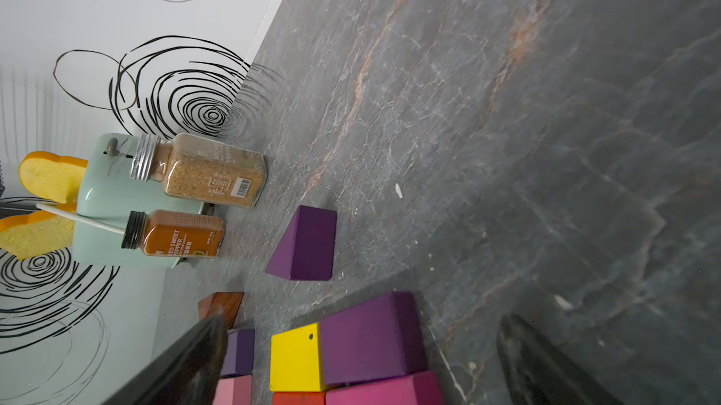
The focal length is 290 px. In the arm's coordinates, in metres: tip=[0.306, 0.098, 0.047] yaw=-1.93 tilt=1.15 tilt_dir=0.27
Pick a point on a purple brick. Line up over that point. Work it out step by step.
Purple brick: pixel (372, 348)
Where the gripper would land: (442, 320)
Gap right in the picture ≈ -0.027 m
Gap up in the picture ≈ -0.011 m
Picture right, in the arm's axes = (cos(yaw), sin(yaw)) = (cos(-1.93), sin(-1.93)) = (-0.352, -0.936)
Picture up, in the arm's axes = (-sin(yaw), cos(yaw)) = (0.936, -0.352)
Move = gap right × picture right + gap up × picture up = -0.027 × (-0.352, -0.936) + (-0.011) × (0.936, -0.352) = (-0.001, 0.029) m
Target = tip + move = (0.306, 0.098) + (-0.001, 0.029) = (0.305, 0.127) m
Distance to move = √((-0.001)² + 0.029²) = 0.029 m
Lined up before moving (within 0.02 m)? 0.029 ≥ 0.02, so no
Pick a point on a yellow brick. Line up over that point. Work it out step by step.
Yellow brick: pixel (296, 369)
Where the gripper would land: (442, 320)
Gap right in the picture ≈ -0.093 m
Gap up in the picture ≈ -0.031 m
Picture right, in the arm's axes = (cos(yaw), sin(yaw)) = (cos(-1.93), sin(-1.93)) = (-0.352, -0.936)
Picture up, in the arm's axes = (-sin(yaw), cos(yaw)) = (0.936, -0.352)
Move = gap right × picture right + gap up × picture up = -0.093 × (-0.352, -0.936) + (-0.031) × (0.936, -0.352) = (0.004, 0.098) m
Target = tip + move = (0.306, 0.098) + (0.004, 0.098) = (0.310, 0.196) m
Distance to move = √(0.004² + 0.098²) = 0.098 m
Lined up before moving (within 0.02 m)? 0.098 ≥ 0.02, so no
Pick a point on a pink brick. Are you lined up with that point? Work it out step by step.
Pink brick: pixel (403, 399)
Where the gripper would land: (442, 320)
Gap right in the picture ≈ -0.010 m
Gap up in the picture ≈ -0.025 m
Picture right, in the arm's axes = (cos(yaw), sin(yaw)) = (cos(-1.93), sin(-1.93)) = (-0.352, -0.936)
Picture up, in the arm's axes = (-sin(yaw), cos(yaw)) = (0.936, -0.352)
Move = gap right × picture right + gap up × picture up = -0.010 × (-0.352, -0.936) + (-0.025) × (0.936, -0.352) = (-0.020, 0.018) m
Target = tip + move = (0.306, 0.098) + (-0.020, 0.018) = (0.286, 0.116) m
Distance to move = √((-0.020)² + 0.018²) = 0.027 m
Lined up (within 0.02 m)? 0.027 ≥ 0.02, so no
